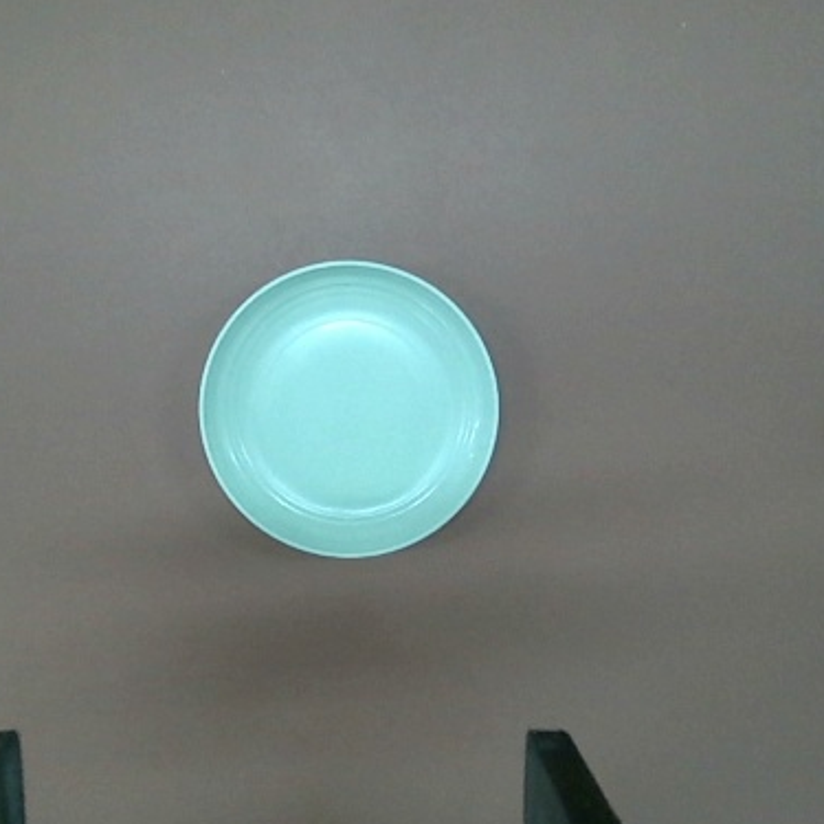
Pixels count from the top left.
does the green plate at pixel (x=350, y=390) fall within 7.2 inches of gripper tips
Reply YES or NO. NO.
